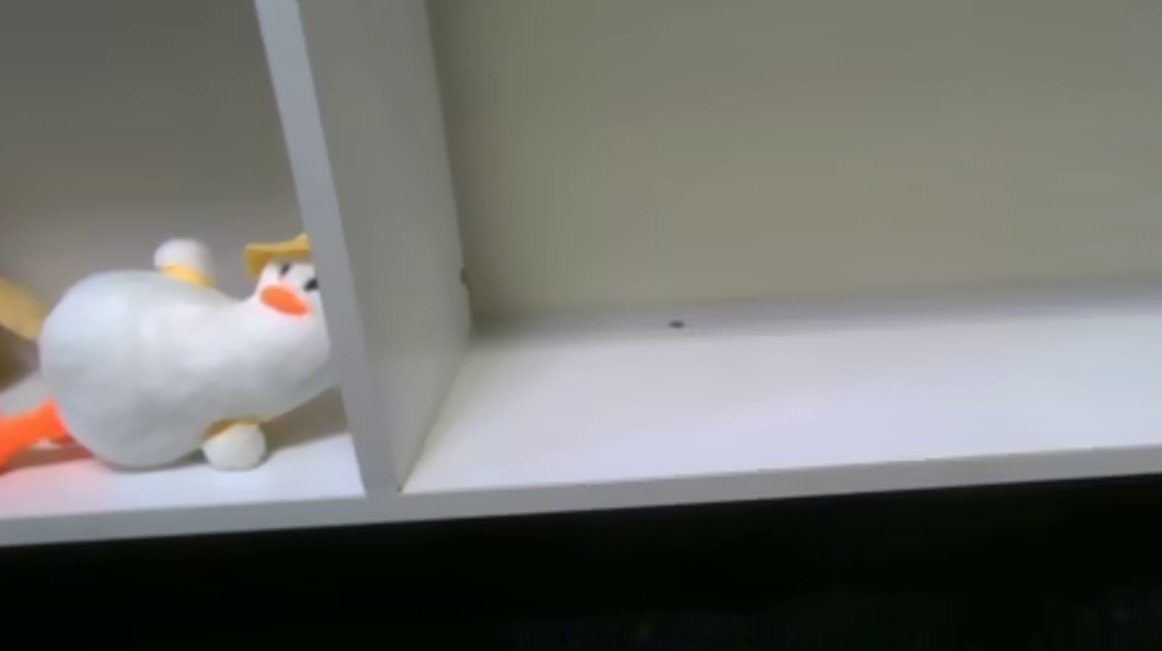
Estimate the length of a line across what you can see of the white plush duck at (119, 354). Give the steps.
Actual size ≈ 7.4 cm
Endpoints: (114, 275), (126, 465)
Apparent size = √((126 - 114)² + (465 - 275)²) = 190 px
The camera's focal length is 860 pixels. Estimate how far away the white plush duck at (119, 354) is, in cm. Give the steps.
Depth = focal length · actual size / apparent size = 860 · 7.4 / 190 = 33.5 cm
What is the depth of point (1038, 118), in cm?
44.8
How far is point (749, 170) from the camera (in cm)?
45.1
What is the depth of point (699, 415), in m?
0.361
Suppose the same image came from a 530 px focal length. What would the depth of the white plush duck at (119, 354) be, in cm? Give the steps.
Depth = focal length · actual size / apparent size = 530 · 7.4 / 190 = 20.6 cm
